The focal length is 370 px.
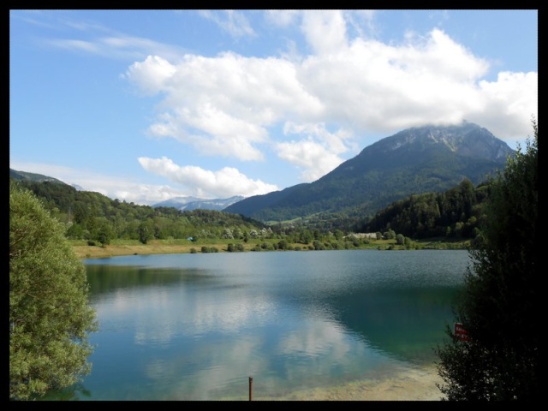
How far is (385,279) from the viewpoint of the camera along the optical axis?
7269cm

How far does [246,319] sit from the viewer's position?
4219 centimetres

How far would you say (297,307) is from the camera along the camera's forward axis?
47969mm

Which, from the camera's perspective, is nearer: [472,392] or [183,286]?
[472,392]

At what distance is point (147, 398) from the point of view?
22.5 m

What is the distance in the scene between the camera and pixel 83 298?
916 inches

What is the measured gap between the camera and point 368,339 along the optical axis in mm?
33406

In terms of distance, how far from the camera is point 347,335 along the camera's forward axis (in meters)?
34.8

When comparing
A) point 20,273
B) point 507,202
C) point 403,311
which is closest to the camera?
point 507,202

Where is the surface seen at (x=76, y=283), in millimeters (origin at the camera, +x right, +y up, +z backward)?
(-12475, -4952, -23703)

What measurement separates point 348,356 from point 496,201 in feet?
68.3

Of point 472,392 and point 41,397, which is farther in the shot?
point 41,397

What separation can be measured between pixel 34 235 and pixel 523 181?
2225 cm

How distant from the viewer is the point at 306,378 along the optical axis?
24406 millimetres

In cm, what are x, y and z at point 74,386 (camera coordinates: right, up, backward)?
(-1281, -1165, -2412)

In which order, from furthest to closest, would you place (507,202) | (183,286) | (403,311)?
(183,286), (403,311), (507,202)

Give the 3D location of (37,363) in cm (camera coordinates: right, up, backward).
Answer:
(-1181, -788, -1870)

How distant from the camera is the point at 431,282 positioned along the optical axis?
65750 millimetres

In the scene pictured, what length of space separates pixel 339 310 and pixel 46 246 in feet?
112

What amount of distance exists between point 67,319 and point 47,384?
338 cm

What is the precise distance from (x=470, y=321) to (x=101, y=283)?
238ft

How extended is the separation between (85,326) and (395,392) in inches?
743

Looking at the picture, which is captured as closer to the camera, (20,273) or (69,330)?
(20,273)
